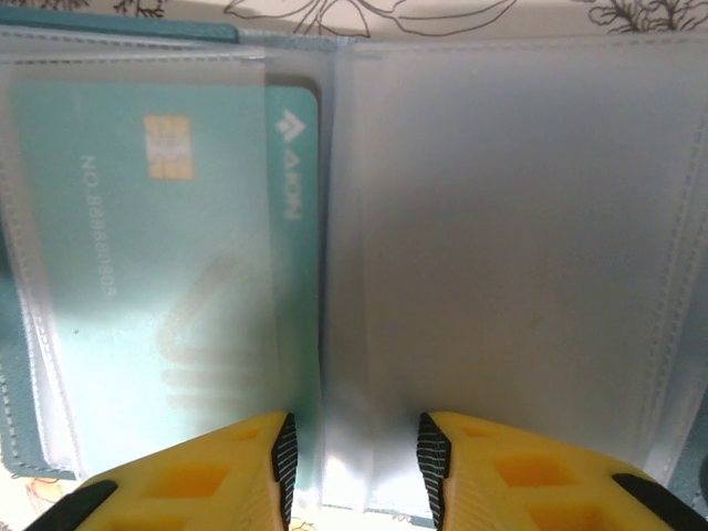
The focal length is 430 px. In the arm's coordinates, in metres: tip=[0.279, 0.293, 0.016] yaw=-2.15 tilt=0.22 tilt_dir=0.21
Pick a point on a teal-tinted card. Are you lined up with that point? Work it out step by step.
Teal-tinted card: pixel (173, 193)
Going straight down, the gripper lands at: (363, 428)
Offset right in the image ≈ -0.034 m
Offset up in the image ≈ 0.052 m
Image right, in the arm's axes = (cos(yaw), sin(yaw)) = (cos(-2.15), sin(-2.15)) = (-0.547, -0.837)
Image up, in the arm's axes = (-sin(yaw), cos(yaw)) = (0.837, -0.547)
Move = offset right × image right + offset up × image up = -0.034 × (-0.547, -0.837) + 0.052 × (0.837, -0.547) = (0.062, 0.000) m
Goal = tip + move = (0.279, 0.293) + (0.062, 0.000) = (0.341, 0.293) m
Distance to move = √(0.062² + 0.000²) = 0.062 m
Lined up (within 0.02 m)? 0.062 ≥ 0.02, so no
